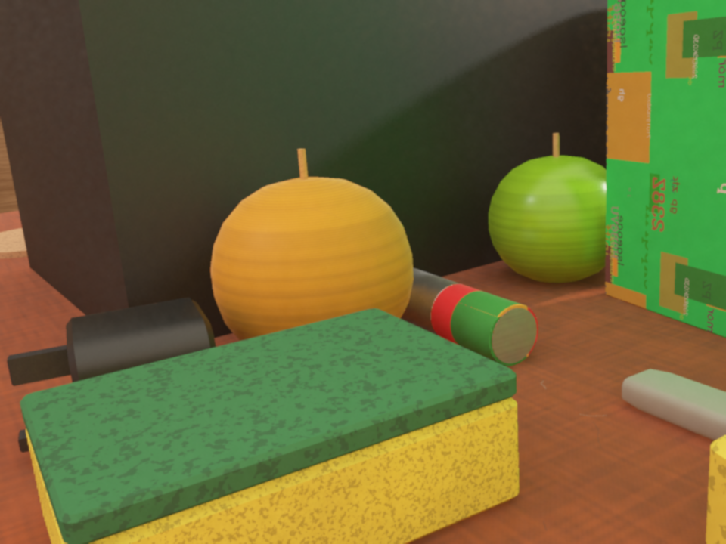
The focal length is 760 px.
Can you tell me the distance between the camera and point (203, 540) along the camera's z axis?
0.14m

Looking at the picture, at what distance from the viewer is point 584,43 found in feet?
1.28

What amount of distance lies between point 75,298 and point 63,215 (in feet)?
0.14

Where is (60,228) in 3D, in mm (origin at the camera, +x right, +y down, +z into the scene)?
(-140, -20, 354)

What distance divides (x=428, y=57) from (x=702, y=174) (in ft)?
0.43

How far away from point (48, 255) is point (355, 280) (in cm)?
22.5

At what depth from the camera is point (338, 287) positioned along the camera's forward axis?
23.3 centimetres

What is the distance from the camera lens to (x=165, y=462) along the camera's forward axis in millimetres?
140

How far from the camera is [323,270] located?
23.1 centimetres

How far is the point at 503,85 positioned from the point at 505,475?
0.24 meters

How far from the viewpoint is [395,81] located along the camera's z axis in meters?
0.33

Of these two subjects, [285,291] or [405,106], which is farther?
[405,106]

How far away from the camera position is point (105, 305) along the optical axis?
12.23 inches

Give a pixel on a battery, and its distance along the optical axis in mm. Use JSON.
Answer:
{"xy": [472, 318], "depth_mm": 254}

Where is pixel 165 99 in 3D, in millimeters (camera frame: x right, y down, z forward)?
(-71, -62, 275)

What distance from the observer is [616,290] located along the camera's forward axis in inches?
12.20

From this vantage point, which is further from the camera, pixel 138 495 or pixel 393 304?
pixel 393 304

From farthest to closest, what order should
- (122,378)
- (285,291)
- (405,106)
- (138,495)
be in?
(405,106) > (285,291) > (122,378) > (138,495)
